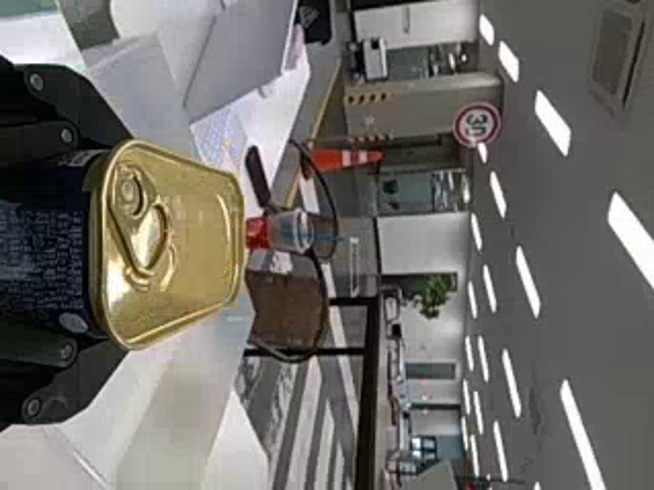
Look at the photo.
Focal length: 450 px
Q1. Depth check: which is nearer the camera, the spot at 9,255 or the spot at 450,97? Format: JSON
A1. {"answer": "spot at 9,255"}

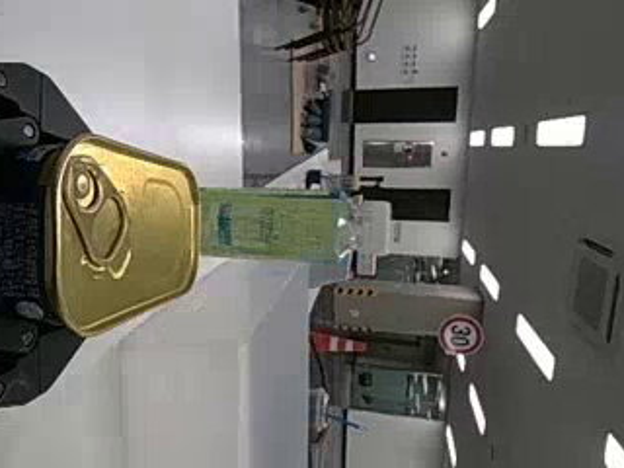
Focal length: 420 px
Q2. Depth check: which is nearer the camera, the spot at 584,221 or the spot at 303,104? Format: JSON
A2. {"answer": "spot at 584,221"}

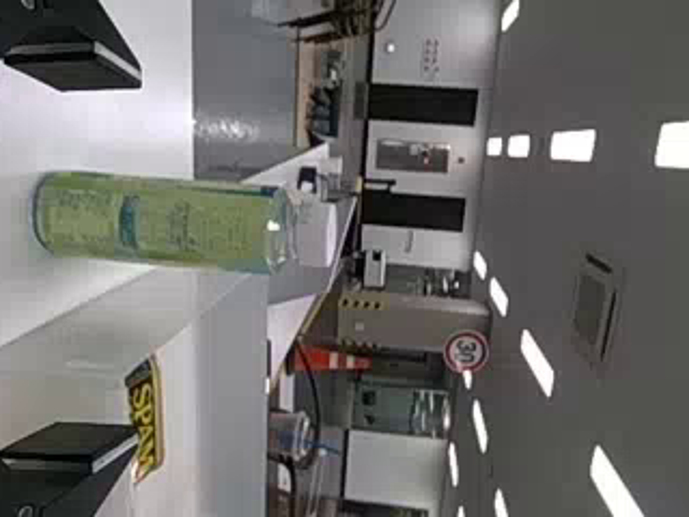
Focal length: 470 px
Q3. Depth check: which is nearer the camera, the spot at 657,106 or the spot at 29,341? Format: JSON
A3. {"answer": "spot at 29,341"}

